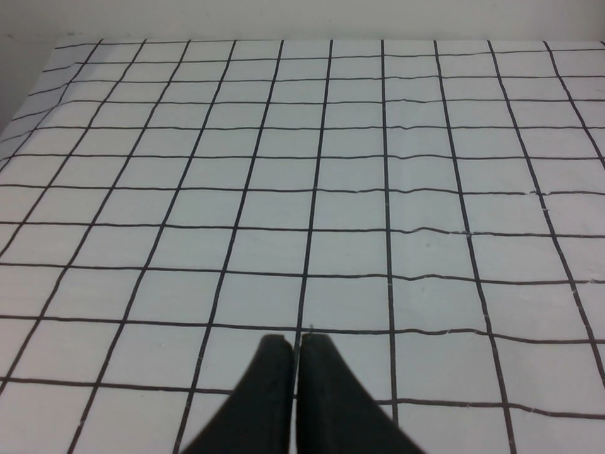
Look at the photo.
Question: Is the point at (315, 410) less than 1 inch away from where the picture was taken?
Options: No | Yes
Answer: No

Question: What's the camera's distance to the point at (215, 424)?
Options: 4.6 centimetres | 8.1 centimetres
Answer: 8.1 centimetres

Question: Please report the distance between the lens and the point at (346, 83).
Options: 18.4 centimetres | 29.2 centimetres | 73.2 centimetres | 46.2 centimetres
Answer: 46.2 centimetres

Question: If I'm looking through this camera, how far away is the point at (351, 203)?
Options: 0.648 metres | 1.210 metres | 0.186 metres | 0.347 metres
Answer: 0.347 metres

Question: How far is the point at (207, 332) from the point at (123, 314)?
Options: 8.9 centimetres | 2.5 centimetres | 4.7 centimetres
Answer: 4.7 centimetres

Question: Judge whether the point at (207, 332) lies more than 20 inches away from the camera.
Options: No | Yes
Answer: No

